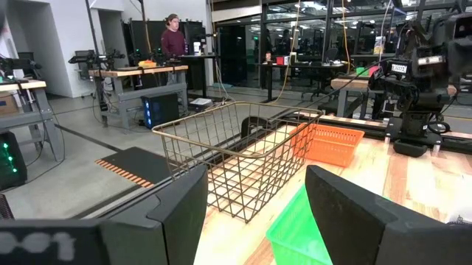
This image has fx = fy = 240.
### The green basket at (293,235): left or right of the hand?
right

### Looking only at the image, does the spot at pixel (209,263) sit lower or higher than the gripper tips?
lower

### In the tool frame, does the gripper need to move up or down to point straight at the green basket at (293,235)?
down

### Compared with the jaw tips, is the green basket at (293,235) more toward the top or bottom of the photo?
bottom

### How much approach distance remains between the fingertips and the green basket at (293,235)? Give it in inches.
6.1 in

